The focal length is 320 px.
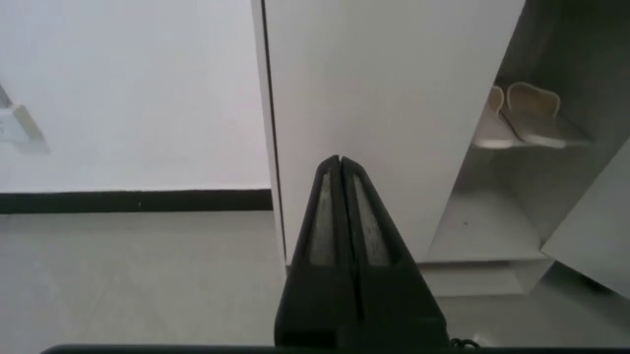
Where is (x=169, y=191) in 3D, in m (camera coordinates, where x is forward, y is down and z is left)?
(0.800, 0.025, 0.356)

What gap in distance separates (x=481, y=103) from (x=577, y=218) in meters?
0.311

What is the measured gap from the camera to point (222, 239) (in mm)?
782

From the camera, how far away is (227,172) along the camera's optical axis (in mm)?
771

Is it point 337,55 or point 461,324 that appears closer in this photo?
point 337,55

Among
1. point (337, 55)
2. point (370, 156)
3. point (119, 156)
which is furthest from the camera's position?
point (119, 156)

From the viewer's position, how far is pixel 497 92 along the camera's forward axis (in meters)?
0.528

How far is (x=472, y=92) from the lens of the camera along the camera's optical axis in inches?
13.90

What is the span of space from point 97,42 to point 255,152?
0.355m

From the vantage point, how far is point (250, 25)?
1.826ft

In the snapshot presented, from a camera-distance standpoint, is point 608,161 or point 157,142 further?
point 157,142

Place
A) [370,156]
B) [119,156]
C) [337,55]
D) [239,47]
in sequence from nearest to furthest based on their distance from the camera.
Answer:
[337,55]
[370,156]
[239,47]
[119,156]

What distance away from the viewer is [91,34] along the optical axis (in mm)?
568

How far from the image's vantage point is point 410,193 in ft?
1.481

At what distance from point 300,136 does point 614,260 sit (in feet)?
1.776

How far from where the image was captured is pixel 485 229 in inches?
25.01

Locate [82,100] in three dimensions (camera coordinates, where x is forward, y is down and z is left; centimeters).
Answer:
(64.6, -16.3, 46.7)

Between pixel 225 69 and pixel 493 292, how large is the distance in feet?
2.328

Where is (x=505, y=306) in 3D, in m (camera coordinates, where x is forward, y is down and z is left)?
(0.666, 0.262, -0.403)

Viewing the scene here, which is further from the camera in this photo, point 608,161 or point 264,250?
point 264,250

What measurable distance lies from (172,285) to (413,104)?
2.033ft

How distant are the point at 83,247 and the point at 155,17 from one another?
56.7 centimetres

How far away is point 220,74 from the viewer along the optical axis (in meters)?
0.616
